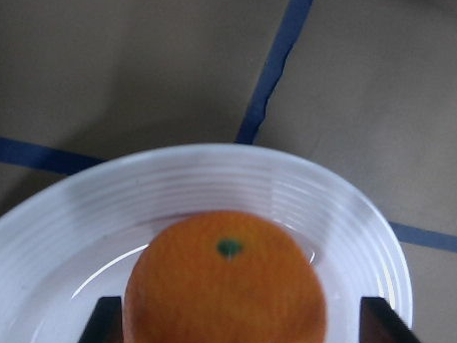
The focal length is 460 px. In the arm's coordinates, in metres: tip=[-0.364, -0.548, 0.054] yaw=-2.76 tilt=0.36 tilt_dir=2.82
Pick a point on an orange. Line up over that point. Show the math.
Orange: at (224, 307)
Where the gripper would land: (238, 316)
Offset right in the image: about -0.007 m
Offset up in the image: about 0.010 m
Image right, in the arm's axes = (cos(yaw), sin(yaw)) = (cos(-2.76), sin(-2.76)) = (-0.928, -0.372)
Image up, in the arm's axes = (-sin(yaw), cos(yaw)) = (0.372, -0.928)
Move = offset right * image right + offset up * image up = -0.007 * (-0.928, -0.372) + 0.010 * (0.372, -0.928) = (0.010, -0.007) m
New position = tip + move = (-0.364, -0.548) + (0.010, -0.007) = (-0.354, -0.555) m
Length of the move = sqrt(0.010^2 + (-0.007)^2) = 0.012 m
Lined up before moving (within 0.02 m)? 0.012 < 0.02, so yes
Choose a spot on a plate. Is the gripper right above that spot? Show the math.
Plate: at (13, 302)
Where the gripper would land: (238, 316)
Offset right in the image: about -0.076 m
Offset up in the image: about -0.001 m
Image right, in the arm's axes = (cos(yaw), sin(yaw)) = (cos(-2.76), sin(-2.76)) = (-0.928, -0.372)
Image up, in the arm's axes = (-sin(yaw), cos(yaw)) = (0.372, -0.928)
Move = offset right * image right + offset up * image up = -0.076 * (-0.928, -0.372) + (-0.001) * (0.372, -0.928) = (0.070, 0.029) m
New position = tip + move = (-0.364, -0.548) + (0.070, 0.029) = (-0.294, -0.519) m
Length of the move = sqrt(0.070^2 + 0.029^2) = 0.076 m
Lined up (within 0.02 m)? 0.076 >= 0.02, so no
